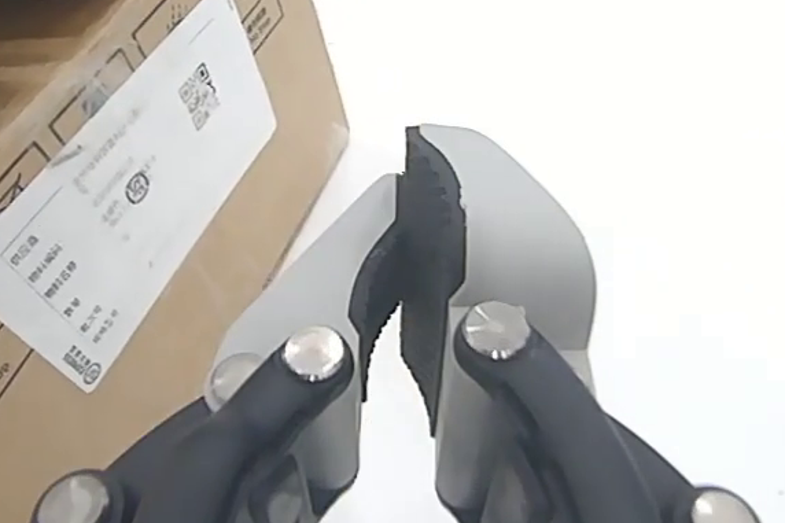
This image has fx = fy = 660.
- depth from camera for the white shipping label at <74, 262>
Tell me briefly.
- Looking through the camera, the white shipping label at <74, 262> is about 0.199 m away.
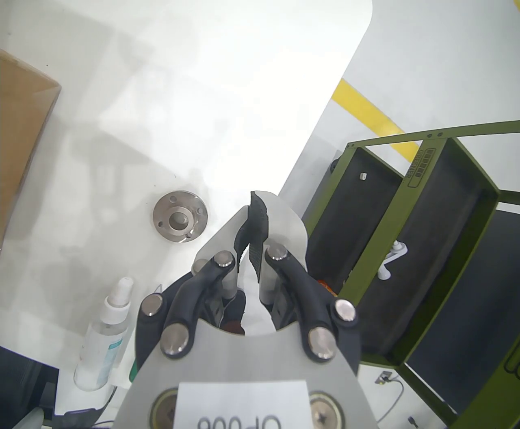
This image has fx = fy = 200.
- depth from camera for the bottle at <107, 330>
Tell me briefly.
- Looking through the camera, the bottle at <107, 330> is about 0.191 m away.
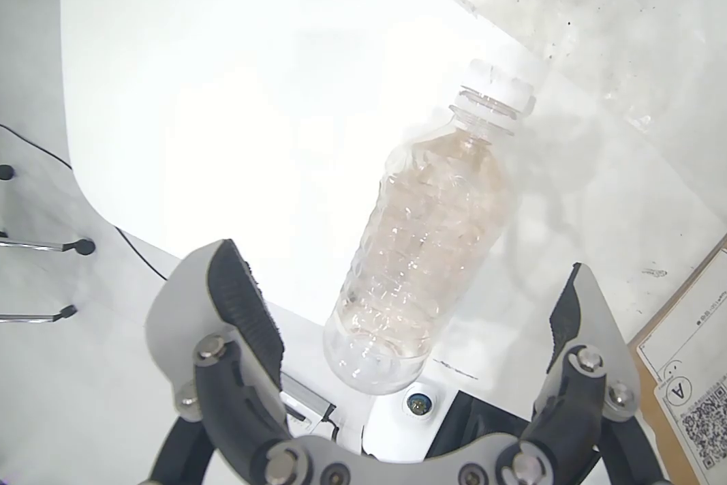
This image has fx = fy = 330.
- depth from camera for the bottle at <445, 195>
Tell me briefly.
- Looking through the camera, the bottle at <445, 195> is about 0.152 m away.
